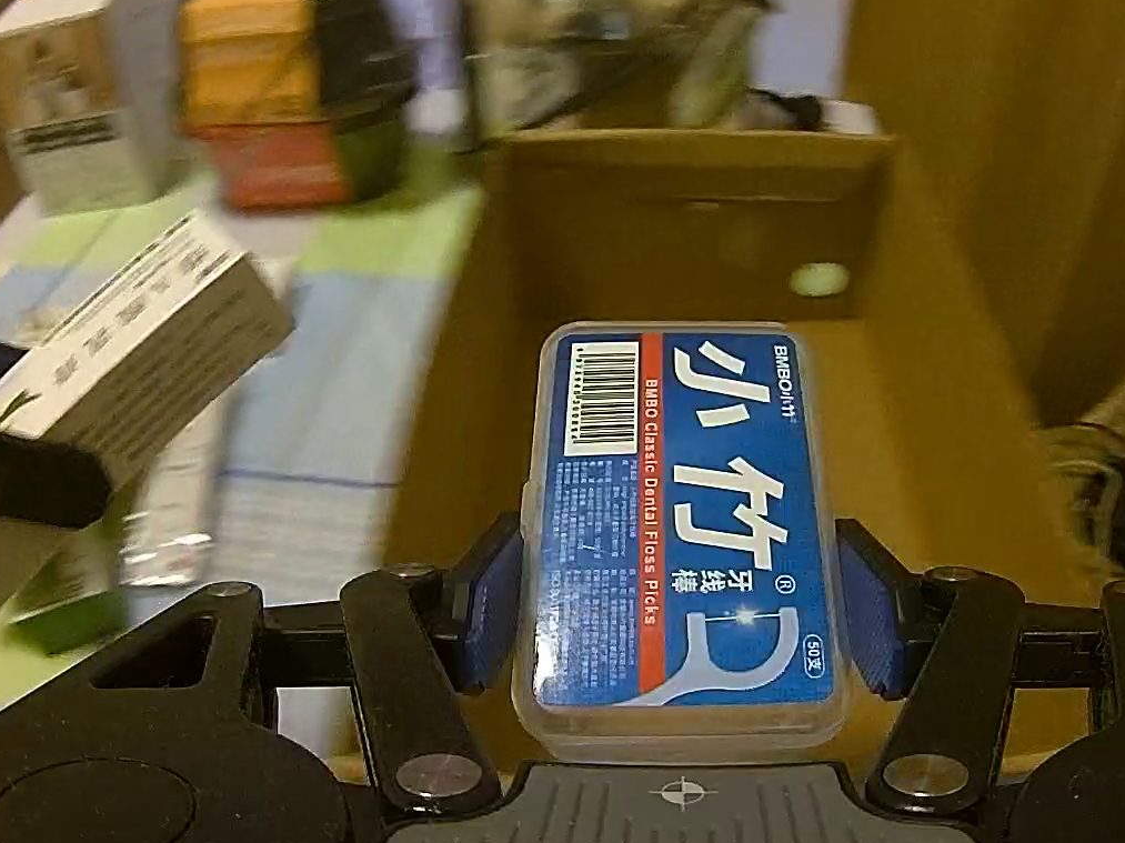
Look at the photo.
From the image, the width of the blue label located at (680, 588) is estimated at 43 mm.
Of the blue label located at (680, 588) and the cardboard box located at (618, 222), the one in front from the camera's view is the blue label.
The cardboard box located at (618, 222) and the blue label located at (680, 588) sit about 353 mm from each other.
